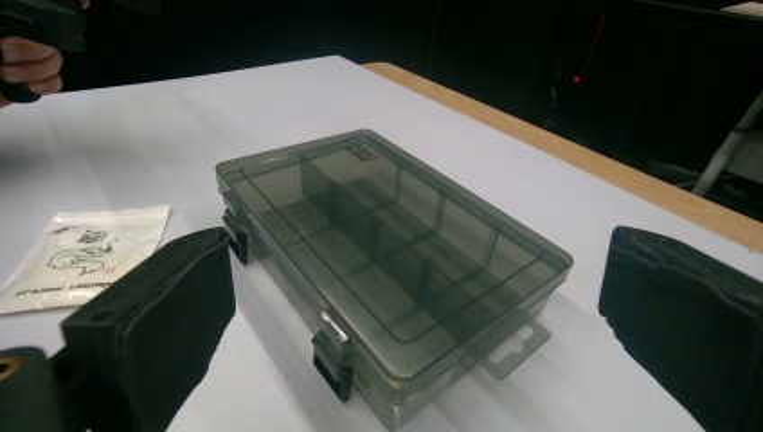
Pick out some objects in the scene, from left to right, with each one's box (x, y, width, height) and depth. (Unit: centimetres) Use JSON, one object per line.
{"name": "white packet", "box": [0, 205, 169, 108], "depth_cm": 25.3}
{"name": "transparent gray plastic box", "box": [216, 130, 356, 300], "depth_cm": 20.1}

